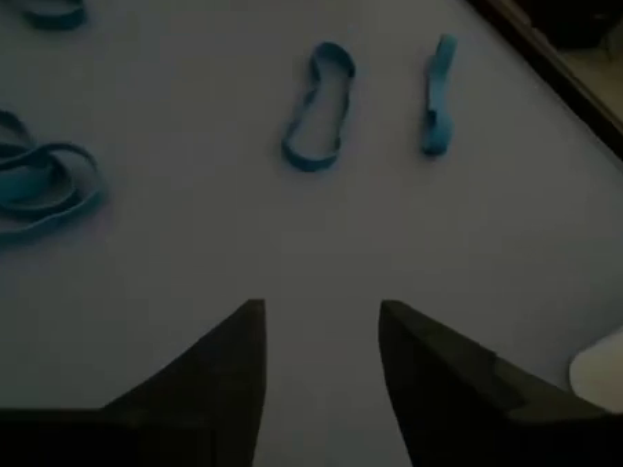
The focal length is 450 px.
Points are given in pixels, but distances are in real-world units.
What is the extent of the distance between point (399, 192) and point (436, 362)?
0.304 m

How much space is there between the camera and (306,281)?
1.010ft

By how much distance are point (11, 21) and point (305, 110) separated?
26.1 centimetres

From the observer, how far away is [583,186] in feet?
1.415

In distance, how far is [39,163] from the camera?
0.288 m

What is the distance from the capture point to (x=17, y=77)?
0.338m

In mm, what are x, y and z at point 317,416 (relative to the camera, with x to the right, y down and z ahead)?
(3, 108, 264)

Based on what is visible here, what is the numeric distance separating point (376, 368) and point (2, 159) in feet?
0.943

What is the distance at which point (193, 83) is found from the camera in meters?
0.379

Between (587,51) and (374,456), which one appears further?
(587,51)

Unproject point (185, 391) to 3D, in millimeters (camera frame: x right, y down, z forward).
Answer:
(-17, 22, 60)

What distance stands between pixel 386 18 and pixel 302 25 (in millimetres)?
103

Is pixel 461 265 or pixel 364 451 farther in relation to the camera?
pixel 461 265

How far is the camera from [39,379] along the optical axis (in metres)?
0.236

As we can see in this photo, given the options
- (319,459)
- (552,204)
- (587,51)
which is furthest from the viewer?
(587,51)

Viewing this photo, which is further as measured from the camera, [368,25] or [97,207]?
[368,25]

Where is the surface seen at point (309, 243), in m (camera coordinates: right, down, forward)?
(-0.002, 0.007, 0.324)

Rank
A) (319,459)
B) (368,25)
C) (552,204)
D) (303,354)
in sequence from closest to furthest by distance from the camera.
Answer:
(319,459) → (303,354) → (552,204) → (368,25)

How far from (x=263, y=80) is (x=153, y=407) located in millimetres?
382

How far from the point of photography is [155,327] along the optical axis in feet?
0.873

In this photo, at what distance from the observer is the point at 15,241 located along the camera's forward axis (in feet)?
0.891

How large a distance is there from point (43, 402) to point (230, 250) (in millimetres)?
141

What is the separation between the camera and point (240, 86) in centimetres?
39.1
